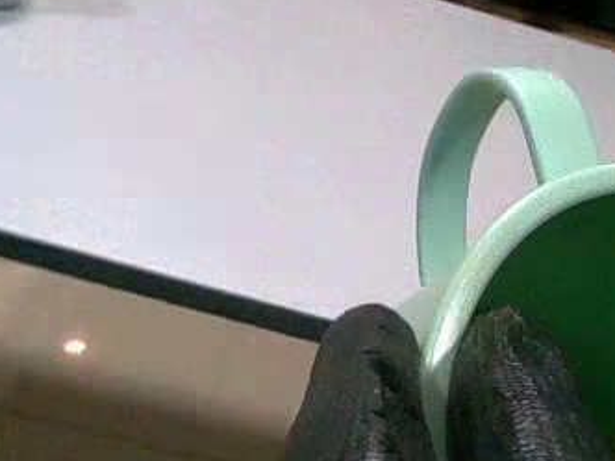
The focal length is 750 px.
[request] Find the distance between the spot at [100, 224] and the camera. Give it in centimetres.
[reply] 35
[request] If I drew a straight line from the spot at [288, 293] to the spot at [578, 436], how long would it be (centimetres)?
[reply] 27
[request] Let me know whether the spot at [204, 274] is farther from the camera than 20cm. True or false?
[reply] true
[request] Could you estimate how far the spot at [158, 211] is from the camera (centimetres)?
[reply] 37
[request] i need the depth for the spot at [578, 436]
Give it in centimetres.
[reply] 6
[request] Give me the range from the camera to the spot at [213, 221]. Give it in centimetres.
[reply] 37
